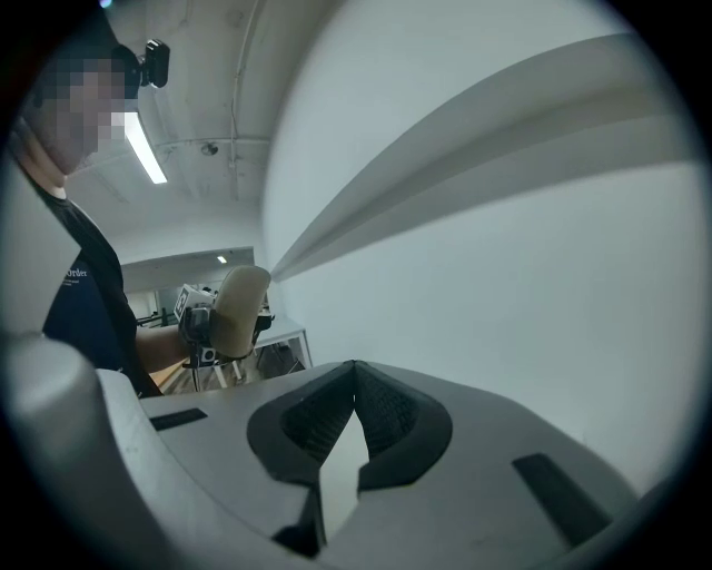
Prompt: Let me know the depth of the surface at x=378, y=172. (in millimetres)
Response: 471 mm.

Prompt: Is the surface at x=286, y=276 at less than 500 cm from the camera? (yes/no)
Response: Yes.

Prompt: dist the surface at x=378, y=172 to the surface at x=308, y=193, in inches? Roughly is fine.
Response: Best guess: 19 in.

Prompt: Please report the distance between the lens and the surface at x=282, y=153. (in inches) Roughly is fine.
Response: The surface at x=282, y=153 sits about 48 in away.

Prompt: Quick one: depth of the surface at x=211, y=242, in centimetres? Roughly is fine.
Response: About 269 cm from the camera.

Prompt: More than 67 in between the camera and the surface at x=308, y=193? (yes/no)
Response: No.

